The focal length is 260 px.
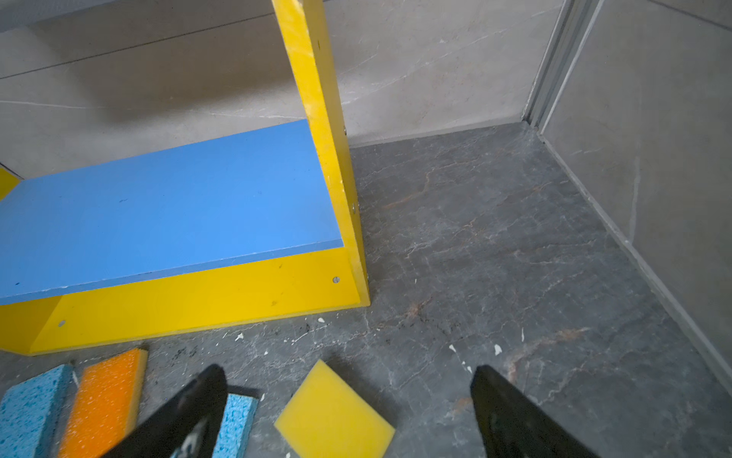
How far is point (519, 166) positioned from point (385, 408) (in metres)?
0.403

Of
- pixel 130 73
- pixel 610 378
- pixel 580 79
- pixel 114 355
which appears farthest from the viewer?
pixel 130 73

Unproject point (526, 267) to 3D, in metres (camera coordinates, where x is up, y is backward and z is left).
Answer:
(-0.046, -0.331, -0.229)

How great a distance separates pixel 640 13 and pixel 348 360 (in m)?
0.544

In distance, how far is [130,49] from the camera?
0.430 m

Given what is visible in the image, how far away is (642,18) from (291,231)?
497 millimetres

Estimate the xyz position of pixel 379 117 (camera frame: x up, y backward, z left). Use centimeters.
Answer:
(21.4, -52.7, -6.0)

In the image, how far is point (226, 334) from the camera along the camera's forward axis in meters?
0.348

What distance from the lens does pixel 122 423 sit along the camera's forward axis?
0.943 feet

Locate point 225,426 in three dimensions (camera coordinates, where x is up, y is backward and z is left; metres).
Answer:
(-0.196, -0.271, 0.131)

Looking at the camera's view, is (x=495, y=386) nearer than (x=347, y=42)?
Yes

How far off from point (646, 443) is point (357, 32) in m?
0.571

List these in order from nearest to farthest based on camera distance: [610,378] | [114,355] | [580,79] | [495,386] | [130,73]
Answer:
[495,386]
[610,378]
[114,355]
[580,79]
[130,73]

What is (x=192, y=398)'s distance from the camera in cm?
7.5

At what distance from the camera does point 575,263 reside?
32.2 centimetres

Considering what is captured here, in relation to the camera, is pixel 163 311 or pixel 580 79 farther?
pixel 580 79

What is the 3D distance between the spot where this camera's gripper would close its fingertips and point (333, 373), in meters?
0.199

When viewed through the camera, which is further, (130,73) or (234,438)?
(130,73)

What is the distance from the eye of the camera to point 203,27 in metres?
0.411

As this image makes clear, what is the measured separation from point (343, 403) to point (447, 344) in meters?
0.132

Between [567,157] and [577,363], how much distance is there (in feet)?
1.187

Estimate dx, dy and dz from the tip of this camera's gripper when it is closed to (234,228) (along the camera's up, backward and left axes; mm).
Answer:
(51, -161, 114)

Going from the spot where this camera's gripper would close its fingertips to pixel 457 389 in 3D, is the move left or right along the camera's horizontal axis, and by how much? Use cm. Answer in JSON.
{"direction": "right", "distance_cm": 11.4}

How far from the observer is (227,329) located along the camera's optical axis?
35.1 cm

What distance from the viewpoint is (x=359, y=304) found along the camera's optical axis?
332mm

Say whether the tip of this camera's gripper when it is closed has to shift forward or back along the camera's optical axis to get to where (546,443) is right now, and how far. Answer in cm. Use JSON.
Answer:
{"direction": "back", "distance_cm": 3.4}

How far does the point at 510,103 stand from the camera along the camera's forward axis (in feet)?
1.672
